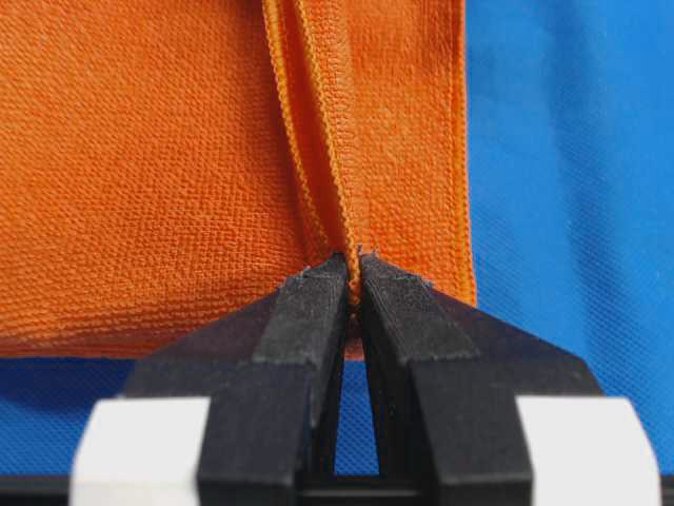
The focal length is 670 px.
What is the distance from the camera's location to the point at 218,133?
19.2cm

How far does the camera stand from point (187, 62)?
0.199m

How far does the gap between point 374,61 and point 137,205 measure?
8.0cm

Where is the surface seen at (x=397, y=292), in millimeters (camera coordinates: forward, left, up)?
(117, -13, -8)

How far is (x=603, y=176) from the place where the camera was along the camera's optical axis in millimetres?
205

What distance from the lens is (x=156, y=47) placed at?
202mm

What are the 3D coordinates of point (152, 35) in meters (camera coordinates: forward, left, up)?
(0.203, 0.052, 0.065)

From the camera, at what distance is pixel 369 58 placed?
19.7 cm

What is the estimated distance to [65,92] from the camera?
198 mm

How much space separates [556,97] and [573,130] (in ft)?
0.040

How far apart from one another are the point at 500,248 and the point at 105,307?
4.46 inches

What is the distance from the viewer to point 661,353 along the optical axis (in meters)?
0.189

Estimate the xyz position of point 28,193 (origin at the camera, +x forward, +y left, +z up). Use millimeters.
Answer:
(190, 84, 16)

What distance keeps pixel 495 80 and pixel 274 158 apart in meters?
0.079

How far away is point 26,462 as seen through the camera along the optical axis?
0.587 feet

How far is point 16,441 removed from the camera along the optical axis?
0.594 feet

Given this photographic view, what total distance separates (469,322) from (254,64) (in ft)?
0.413
